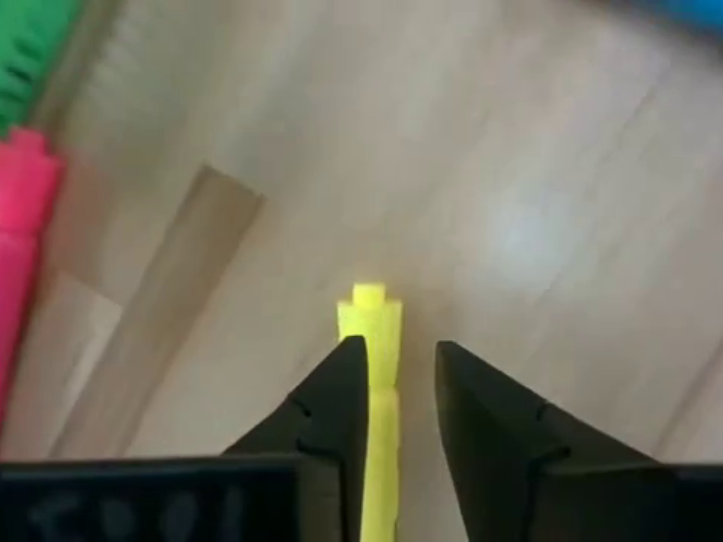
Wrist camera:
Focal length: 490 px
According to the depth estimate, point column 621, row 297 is 14.0 cm from the camera.
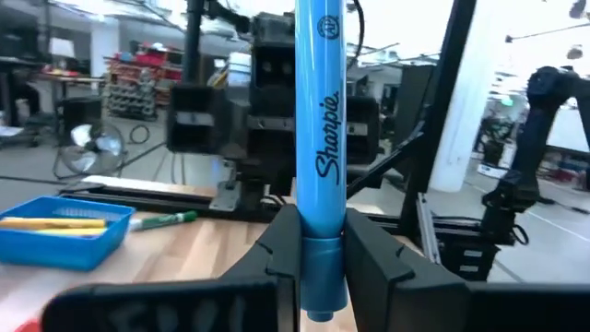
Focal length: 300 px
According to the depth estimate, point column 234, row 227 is 59.3 cm from the camera.
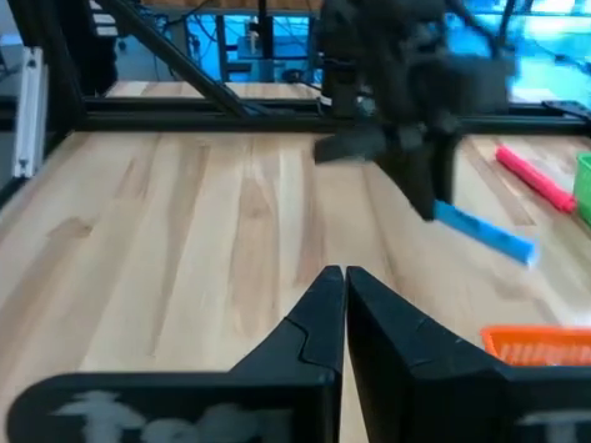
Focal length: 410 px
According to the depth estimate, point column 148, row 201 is 43.0 cm from the camera.
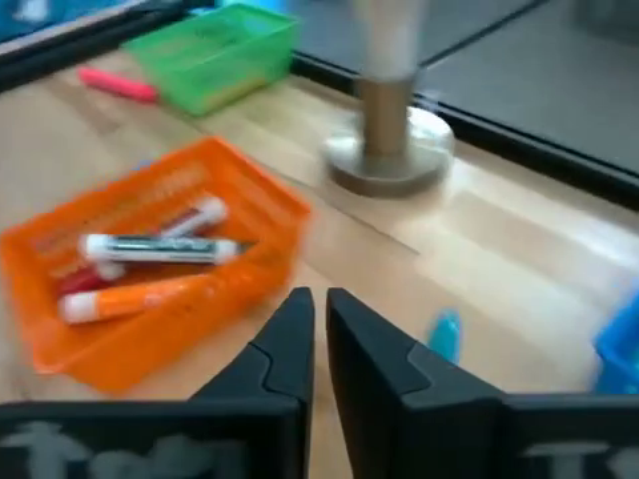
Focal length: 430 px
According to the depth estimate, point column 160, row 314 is 20.3 cm from the camera.
